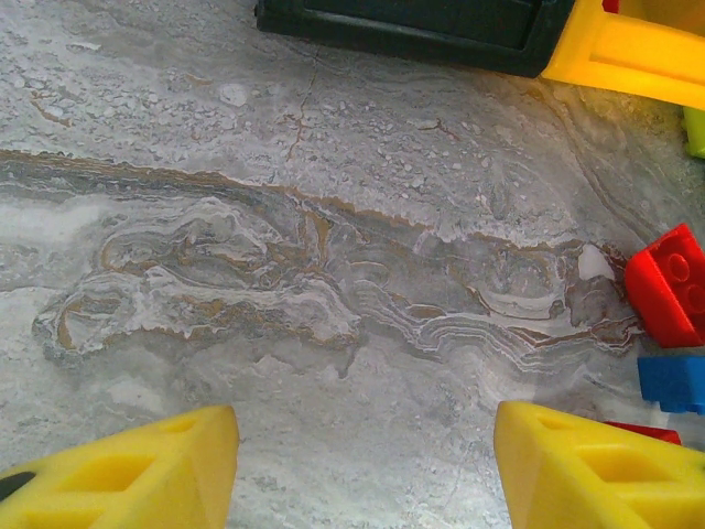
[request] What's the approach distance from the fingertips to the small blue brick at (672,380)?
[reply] About 7.8 centimeters.
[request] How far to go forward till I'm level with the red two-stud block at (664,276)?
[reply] About 10.3 centimeters.
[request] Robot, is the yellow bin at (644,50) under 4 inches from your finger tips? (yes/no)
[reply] No.
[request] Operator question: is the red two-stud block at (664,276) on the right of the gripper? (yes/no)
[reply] Yes.
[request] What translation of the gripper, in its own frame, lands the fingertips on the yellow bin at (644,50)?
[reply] Right: 12.5 centimeters, up: 7.6 centimeters, forward: 14.5 centimeters.
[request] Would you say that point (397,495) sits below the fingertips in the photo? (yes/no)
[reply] Yes.
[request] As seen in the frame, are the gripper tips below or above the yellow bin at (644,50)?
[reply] Below.
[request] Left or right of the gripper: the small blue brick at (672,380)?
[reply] Right.
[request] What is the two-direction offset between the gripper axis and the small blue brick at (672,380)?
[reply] Right: 13.4 centimeters, down: 5.3 centimeters.
